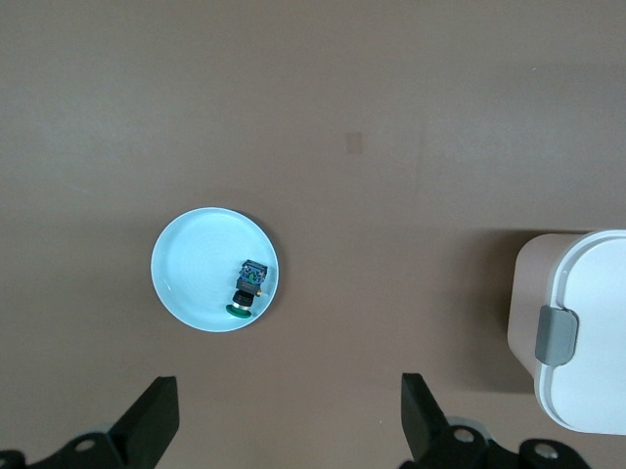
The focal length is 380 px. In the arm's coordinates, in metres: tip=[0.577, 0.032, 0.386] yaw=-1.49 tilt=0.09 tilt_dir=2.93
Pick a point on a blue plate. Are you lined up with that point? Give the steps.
Blue plate: pixel (201, 251)
Spot straight below the gripper: (315, 236)
Error right in the picture ≈ -0.168 m
Error up in the picture ≈ -0.019 m
Picture right, in the arm's axes = (cos(yaw), sin(yaw)) = (cos(-1.49), sin(-1.49)) = (0.081, -0.997)
Picture up, in the arm's axes = (-sin(yaw), cos(yaw)) = (0.997, 0.081)
Move = error right · picture right + error up · picture up = -0.168 · (0.081, -0.997) + (-0.019) · (0.997, 0.081) = (-0.033, 0.166) m
Goal = tip + move = (0.577, 0.032) + (-0.033, 0.166) = (0.544, 0.198) m
Distance to move = √((-0.033)² + 0.166²) = 0.169 m
Lined up (within 0.02 m)? 0.169 ≥ 0.02, so no
